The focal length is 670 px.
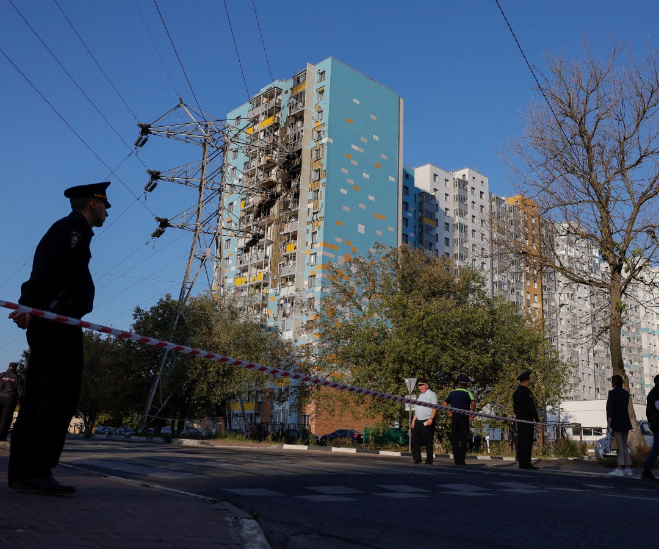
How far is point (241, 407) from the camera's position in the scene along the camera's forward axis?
37.8 m

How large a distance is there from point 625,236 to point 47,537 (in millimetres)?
20289

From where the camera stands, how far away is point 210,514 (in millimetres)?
4418

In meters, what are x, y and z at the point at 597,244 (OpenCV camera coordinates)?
(8.36, -0.93, 20.94)

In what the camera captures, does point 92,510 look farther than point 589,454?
No

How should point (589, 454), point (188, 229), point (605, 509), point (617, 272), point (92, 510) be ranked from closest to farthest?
point (92, 510)
point (605, 509)
point (617, 272)
point (589, 454)
point (188, 229)

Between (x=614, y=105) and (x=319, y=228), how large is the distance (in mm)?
47512

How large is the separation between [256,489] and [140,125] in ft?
124

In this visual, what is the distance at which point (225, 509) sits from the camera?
4750 mm

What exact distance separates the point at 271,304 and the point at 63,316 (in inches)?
2666

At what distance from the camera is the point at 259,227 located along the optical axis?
7638cm

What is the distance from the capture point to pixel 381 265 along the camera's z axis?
3450 cm

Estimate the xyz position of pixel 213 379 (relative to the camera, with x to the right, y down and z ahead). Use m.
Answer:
(-6.25, 5.65, 36.19)

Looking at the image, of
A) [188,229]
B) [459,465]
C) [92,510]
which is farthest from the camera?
[188,229]

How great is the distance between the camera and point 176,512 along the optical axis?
4.37 metres

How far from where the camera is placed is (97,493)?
5141 mm

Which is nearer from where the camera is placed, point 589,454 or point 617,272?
point 617,272

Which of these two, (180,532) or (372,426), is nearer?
(180,532)

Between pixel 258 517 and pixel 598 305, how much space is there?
70.4 feet

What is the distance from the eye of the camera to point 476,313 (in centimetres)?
2817

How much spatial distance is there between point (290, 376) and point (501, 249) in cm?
1464

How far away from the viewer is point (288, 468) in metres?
9.12

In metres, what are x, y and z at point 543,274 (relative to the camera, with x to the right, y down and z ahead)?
(7.24, 0.01, 22.62)
